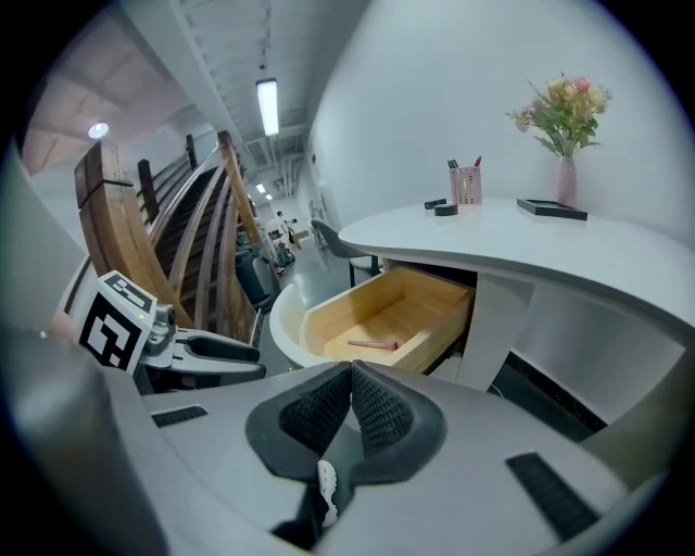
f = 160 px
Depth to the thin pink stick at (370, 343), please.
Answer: 36cm from the camera.
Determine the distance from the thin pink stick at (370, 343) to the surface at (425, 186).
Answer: approx 90cm
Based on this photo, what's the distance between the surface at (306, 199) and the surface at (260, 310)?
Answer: The distance is about 337cm.
